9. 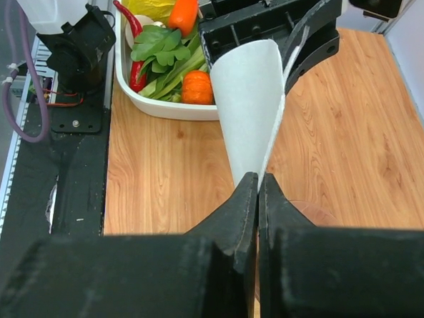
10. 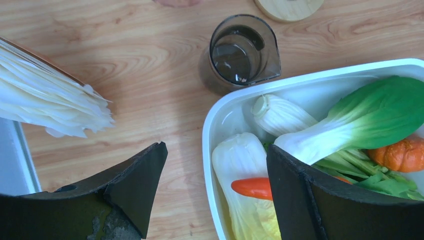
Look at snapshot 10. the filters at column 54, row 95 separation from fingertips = 0.18 meters.
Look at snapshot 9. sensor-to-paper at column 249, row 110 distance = 0.17 meters.
